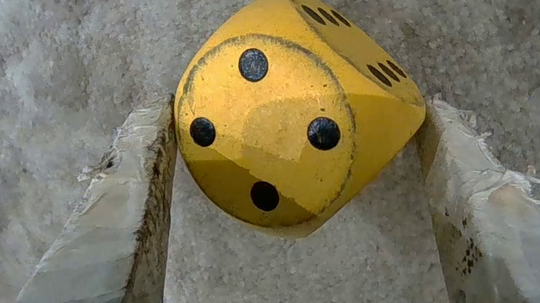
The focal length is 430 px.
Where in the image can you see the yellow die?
(292,107)

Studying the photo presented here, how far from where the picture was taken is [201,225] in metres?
0.17

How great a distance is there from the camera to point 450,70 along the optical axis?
4.98 inches

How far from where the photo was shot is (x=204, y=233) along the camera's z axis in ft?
0.57

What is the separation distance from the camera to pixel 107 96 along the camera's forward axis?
0.17m

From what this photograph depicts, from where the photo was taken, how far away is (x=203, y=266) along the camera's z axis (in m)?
0.18

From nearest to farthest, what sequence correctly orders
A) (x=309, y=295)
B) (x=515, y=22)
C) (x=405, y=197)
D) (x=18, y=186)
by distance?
(x=515, y=22)
(x=405, y=197)
(x=309, y=295)
(x=18, y=186)

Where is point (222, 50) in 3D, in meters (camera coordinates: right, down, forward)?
(-0.011, -0.024, 0.098)

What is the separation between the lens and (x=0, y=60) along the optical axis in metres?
0.19

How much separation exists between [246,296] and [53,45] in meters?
0.13

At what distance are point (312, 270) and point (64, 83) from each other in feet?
0.43

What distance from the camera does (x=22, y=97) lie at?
193 mm

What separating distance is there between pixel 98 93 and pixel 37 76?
0.04 metres

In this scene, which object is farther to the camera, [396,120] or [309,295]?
[309,295]

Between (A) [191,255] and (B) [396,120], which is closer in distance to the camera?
(B) [396,120]

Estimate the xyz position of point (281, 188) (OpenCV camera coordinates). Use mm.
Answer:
(3, 9, 100)

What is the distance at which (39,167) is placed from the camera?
0.20 metres

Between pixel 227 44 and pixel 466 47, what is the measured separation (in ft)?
0.24
